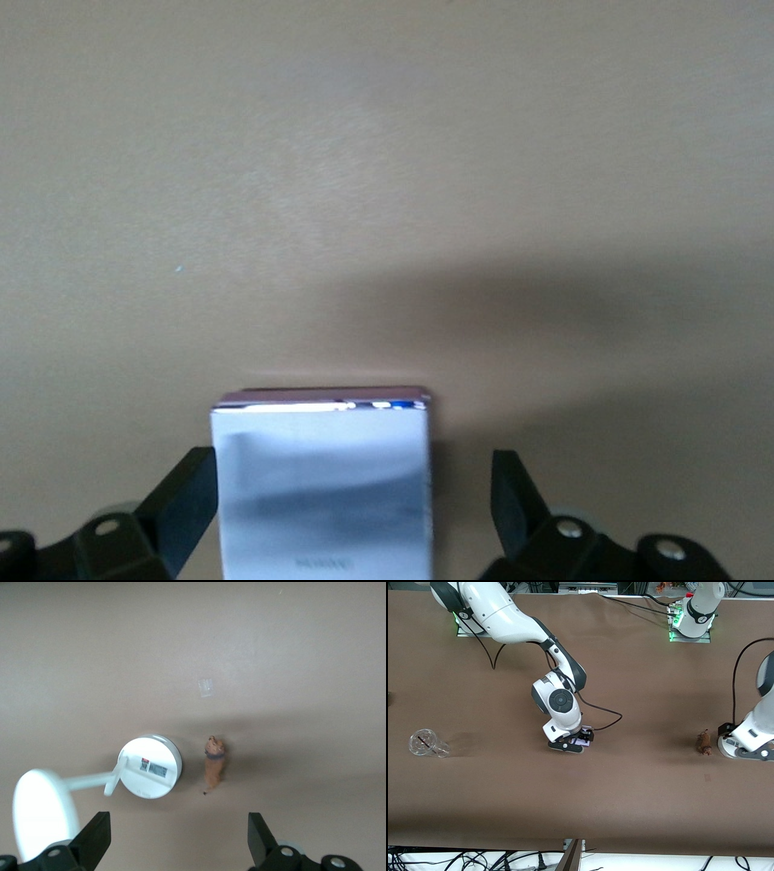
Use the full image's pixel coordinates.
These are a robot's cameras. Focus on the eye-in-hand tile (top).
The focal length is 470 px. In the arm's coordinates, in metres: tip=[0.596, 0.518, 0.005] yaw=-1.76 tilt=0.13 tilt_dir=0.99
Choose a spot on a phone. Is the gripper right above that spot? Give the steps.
Phone: at (323, 490)
Where the gripper would land: (359, 462)
Gap right in the image ~ -0.010 m
Gap up in the image ~ -0.006 m
Image right, in the arm's axes = (cos(yaw), sin(yaw)) = (cos(-1.76), sin(-1.76)) = (-0.188, -0.982)
Image up, in the arm's axes = (-sin(yaw), cos(yaw)) = (0.982, -0.188)
Move = gap right * image right + gap up * image up = -0.010 * (-0.188, -0.982) + (-0.006) * (0.982, -0.188) = (-0.004, 0.011) m
Goal = tip + move = (0.596, 0.518) + (-0.004, 0.011) = (0.592, 0.529) m
Distance to move = sqrt((-0.004)**2 + 0.011**2) = 0.012 m
Lined up (within 0.02 m)? 0.012 < 0.02, so yes
